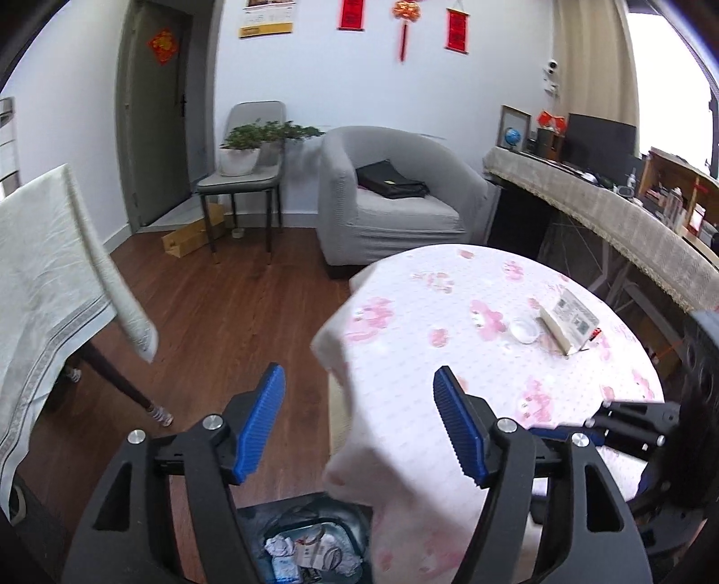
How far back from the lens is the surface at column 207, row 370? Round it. About 0.79 m.
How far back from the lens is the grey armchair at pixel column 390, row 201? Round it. About 1.12 m.
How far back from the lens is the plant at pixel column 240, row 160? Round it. About 1.11 m.
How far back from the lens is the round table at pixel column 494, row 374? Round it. About 0.24 m.
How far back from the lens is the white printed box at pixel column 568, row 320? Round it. About 0.28 m.
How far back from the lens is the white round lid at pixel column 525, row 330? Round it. About 0.29 m.
